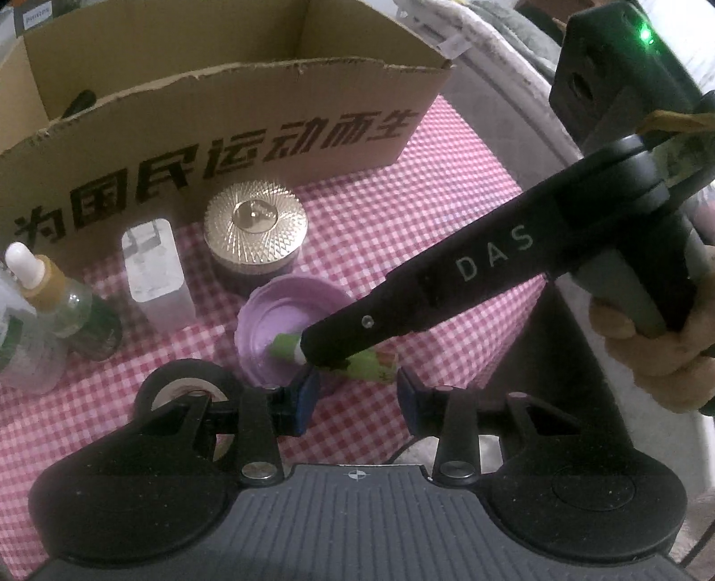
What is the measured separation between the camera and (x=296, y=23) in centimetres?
27.9

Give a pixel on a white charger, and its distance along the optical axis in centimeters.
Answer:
(156,272), 13.7 centimeters

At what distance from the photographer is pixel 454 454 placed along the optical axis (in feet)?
0.224

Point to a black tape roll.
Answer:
[187, 389]

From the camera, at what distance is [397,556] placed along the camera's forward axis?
40 millimetres

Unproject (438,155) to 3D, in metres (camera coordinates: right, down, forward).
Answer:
(0.078, -0.141, 0.312)

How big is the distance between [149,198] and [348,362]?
0.463ft

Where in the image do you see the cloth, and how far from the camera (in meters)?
(447,214), 0.277 meters

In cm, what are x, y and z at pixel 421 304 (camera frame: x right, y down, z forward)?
(2.1, 0.3, 11.4)

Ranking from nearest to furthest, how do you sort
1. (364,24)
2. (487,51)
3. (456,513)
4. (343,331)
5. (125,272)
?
(456,513) < (343,331) < (125,272) < (364,24) < (487,51)

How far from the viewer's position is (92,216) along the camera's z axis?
136 mm

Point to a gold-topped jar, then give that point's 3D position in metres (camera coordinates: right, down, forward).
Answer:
(255,232), at (-0.053, -0.032, 0.164)

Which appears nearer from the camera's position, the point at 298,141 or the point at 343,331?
the point at 343,331

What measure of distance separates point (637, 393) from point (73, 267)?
2.867ft

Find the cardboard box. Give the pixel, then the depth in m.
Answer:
[232, 134], 0.154 m

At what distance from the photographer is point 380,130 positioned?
22.3 centimetres

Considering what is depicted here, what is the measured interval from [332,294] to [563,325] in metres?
0.624

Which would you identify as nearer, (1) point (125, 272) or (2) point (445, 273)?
(2) point (445, 273)

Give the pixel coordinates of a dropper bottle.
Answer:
[53, 290]

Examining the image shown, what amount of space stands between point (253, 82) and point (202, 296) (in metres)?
0.123

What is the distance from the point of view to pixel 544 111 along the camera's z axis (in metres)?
0.464

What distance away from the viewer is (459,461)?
65 mm

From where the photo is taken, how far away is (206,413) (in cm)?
8.6
